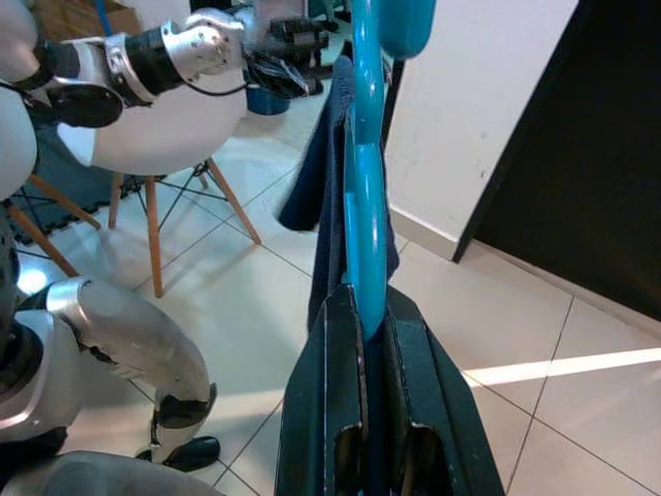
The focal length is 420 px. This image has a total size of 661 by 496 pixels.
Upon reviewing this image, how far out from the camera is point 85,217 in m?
1.30

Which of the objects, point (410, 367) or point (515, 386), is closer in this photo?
point (410, 367)

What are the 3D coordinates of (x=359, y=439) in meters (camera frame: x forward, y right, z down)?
(0.063, 0.005, 0.030)

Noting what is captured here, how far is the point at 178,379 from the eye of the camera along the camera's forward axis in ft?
1.99

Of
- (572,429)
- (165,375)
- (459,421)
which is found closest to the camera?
(459,421)

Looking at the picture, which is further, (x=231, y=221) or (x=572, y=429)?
(x=231, y=221)

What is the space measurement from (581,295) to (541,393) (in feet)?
1.07

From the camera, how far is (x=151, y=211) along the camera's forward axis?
1.09 meters

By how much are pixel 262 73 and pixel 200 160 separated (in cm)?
68.2

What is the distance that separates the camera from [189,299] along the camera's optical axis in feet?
3.91

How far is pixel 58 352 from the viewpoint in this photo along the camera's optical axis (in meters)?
0.40

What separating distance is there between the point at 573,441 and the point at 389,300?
1178 millimetres

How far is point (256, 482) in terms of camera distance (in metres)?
0.92

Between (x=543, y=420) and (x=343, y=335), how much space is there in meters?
1.16

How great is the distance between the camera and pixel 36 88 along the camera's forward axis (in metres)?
0.37

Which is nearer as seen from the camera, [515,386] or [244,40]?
[244,40]

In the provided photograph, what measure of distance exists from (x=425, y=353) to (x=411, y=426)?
0.049 feet

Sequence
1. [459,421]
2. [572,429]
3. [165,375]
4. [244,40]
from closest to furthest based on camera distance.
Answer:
[459,421]
[244,40]
[165,375]
[572,429]

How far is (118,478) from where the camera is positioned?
38.7cm

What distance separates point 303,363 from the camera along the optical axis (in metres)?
0.08

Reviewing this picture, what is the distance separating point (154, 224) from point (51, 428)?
79.6 cm

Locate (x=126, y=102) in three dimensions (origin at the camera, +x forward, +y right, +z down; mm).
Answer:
(428, -208, -140)

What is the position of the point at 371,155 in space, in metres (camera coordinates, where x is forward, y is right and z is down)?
(0.098, 0.010, -0.020)
